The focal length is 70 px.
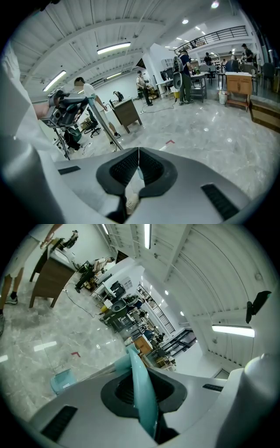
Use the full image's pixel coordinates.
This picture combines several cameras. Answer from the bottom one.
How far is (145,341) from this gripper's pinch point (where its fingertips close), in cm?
216.5

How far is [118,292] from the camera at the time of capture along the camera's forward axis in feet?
8.692

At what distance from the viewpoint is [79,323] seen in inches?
41.44

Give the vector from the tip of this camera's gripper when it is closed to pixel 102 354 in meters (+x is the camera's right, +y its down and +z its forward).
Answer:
(-0.756, 0.352, 1.085)

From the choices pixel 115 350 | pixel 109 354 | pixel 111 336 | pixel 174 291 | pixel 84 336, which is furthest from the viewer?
pixel 174 291

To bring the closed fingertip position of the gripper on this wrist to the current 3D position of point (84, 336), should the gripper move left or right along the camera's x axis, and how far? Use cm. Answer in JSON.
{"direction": "left", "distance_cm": 105.6}

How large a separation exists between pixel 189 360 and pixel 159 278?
13.842 feet

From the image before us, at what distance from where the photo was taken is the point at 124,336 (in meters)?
2.635

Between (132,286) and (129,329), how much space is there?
3507mm

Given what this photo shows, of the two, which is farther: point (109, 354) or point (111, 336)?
point (111, 336)

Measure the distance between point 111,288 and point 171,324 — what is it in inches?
197.54

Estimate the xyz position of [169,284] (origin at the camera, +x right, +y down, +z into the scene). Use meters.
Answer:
(1.155, -1.949, 2.095)

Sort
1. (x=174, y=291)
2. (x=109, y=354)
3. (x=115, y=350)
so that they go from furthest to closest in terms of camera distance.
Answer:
1. (x=174, y=291)
2. (x=115, y=350)
3. (x=109, y=354)

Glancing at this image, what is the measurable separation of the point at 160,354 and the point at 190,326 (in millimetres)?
2123

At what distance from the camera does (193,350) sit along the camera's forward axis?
3236 millimetres

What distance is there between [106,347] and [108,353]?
16.1 centimetres

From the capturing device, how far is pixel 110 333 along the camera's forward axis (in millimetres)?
1992

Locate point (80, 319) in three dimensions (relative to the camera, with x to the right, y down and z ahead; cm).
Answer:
(-128.2, -30.8, 111.0)

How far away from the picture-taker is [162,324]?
17.154ft

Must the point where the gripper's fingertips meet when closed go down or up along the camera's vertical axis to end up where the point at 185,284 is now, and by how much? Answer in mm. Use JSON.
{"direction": "up", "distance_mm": 1662}

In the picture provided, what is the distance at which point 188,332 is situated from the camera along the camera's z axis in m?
5.765

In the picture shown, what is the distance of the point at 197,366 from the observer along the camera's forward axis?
7.507 ft

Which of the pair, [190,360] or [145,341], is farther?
[190,360]

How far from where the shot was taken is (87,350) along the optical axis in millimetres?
932

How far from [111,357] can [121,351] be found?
21.89 inches

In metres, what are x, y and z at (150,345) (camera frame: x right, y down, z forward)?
(0.349, 0.402, 2.288)

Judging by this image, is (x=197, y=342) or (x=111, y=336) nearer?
(x=111, y=336)
